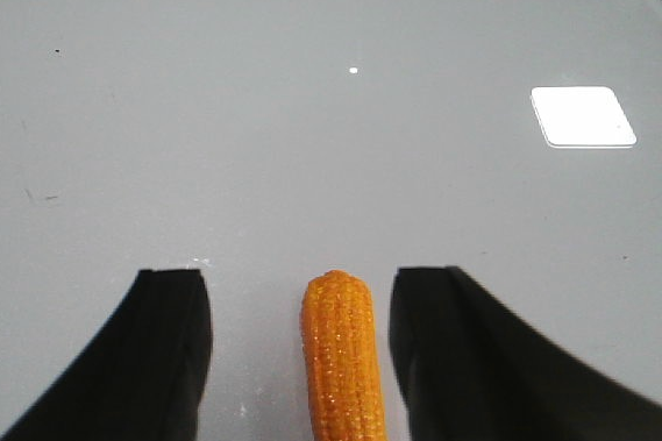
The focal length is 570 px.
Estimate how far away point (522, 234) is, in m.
0.43
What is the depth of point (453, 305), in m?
0.10
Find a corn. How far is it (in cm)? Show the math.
Pixel: (337, 321)
Edges: (306, 365), (376, 357)
Size in pixels = √((376 − 306)² + (365 − 357)²) = 70 px
Actual size ≈ 4.0 cm
Distance from the camera = focal length × actual size ÷ size in pixels = 570 × 4.0 ÷ 70 = 32.6 cm
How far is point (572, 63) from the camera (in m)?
0.58
